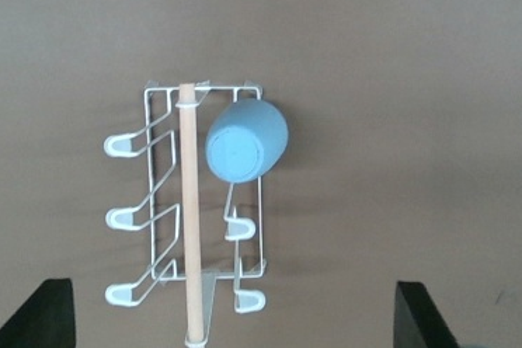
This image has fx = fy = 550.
Prompt: I need to know whether the cup is less than 17 cm from the hand's fingertips. Return JSON.
Response: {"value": false}

Prompt: L/R offset to the rack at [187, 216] from the tips (cm)? Return JSON. Use signs: + is right.
Response: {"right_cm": -6.0}

Prompt: Estimate how far from the lens the rack is. Report lengths in cm. Return JSON.
Response: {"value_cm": 47.2}

